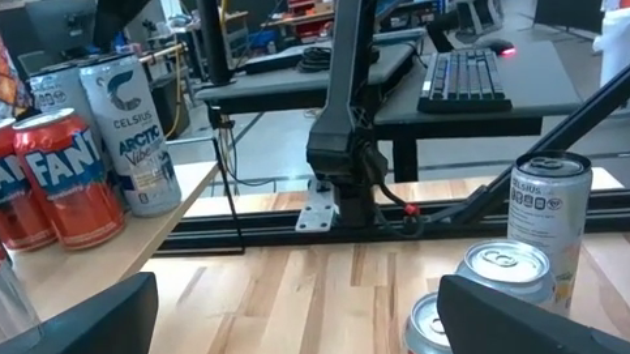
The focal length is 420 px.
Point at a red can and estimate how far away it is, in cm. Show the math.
Pixel: (58, 150)
Endpoints: (42, 115), (98, 243)
Size in the image = sqrt((98 - 42)^2 + (243 - 115)^2) = 140 px
Actual size ≈ 12.3 cm
Depth = focal length * actual size / size in the image = 420 * 12.3 / 140 = 36.9 cm
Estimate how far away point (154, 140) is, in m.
0.41
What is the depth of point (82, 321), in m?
0.08
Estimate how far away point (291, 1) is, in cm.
509.4
